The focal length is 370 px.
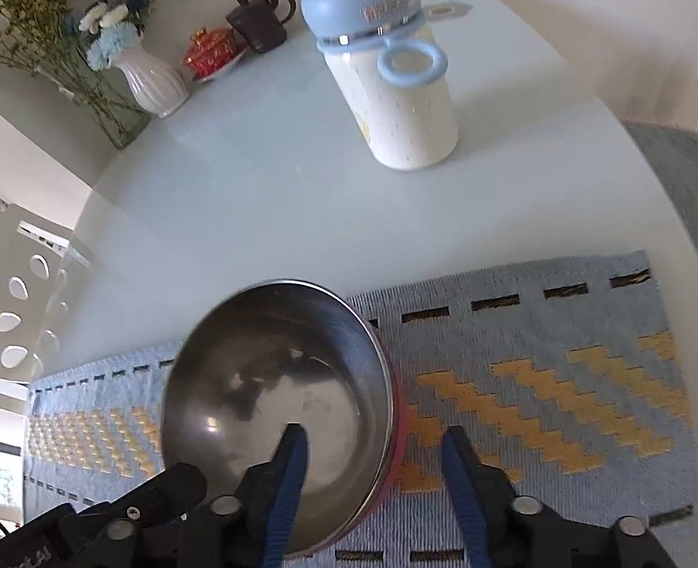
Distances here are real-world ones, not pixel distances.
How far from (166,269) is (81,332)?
172 millimetres

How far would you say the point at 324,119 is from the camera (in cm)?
33.5

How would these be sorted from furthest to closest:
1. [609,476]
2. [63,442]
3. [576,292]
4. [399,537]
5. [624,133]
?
[63,442]
[624,133]
[576,292]
[399,537]
[609,476]

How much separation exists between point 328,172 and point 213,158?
0.182m

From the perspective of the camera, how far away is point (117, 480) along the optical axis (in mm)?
236

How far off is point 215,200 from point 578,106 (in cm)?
33.8

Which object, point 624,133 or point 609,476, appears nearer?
point 609,476

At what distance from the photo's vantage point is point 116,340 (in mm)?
315

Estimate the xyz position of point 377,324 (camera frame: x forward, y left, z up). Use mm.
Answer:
(208, -16, -23)

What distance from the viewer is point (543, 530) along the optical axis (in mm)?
58

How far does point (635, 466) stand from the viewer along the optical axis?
0.117 m

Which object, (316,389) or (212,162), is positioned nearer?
(316,389)

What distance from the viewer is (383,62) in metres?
0.161

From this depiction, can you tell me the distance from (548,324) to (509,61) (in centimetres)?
27.4

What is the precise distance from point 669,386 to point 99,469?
43.3cm

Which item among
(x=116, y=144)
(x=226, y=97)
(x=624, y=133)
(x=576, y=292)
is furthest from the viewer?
(x=116, y=144)

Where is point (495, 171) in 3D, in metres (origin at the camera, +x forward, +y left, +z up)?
(0.228, -0.097, 0.079)

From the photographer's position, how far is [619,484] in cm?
11.7

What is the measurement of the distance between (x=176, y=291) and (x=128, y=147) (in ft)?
1.692

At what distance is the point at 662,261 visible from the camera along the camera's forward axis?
154 millimetres

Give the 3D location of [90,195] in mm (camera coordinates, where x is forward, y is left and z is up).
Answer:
(592, 517, 199)

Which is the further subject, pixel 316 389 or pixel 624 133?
pixel 624 133

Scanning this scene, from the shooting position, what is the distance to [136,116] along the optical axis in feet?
1.986
